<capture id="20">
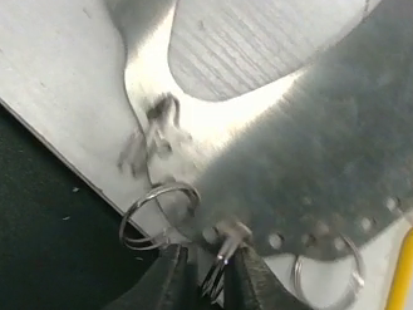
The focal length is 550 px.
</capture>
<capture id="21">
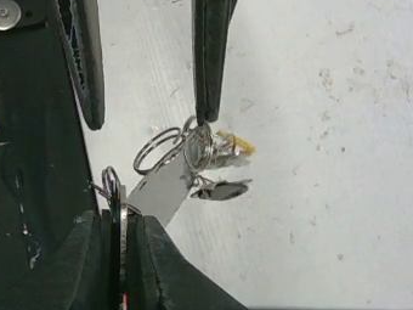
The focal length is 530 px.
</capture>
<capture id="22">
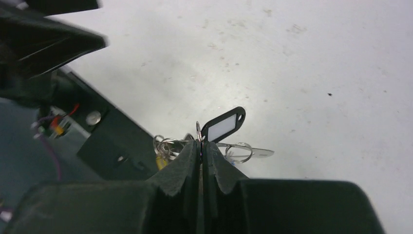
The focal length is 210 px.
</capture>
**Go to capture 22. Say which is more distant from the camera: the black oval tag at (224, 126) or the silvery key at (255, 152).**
The silvery key lies farther out.

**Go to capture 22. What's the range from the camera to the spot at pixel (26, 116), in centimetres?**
Approximately 47.8 cm.

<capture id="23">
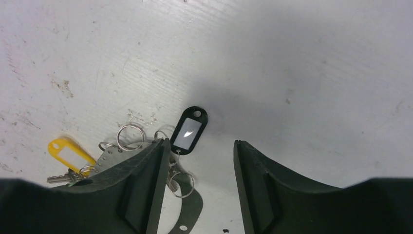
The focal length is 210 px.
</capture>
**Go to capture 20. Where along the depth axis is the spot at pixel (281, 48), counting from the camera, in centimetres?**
It's roughly 15.2 cm from the lens.

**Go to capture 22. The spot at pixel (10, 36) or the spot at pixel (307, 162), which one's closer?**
the spot at pixel (10, 36)

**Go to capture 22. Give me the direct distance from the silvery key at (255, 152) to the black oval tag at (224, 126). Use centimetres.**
roughly 27.7 cm

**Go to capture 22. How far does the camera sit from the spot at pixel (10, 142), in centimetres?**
It's roughly 47.7 cm from the lens.

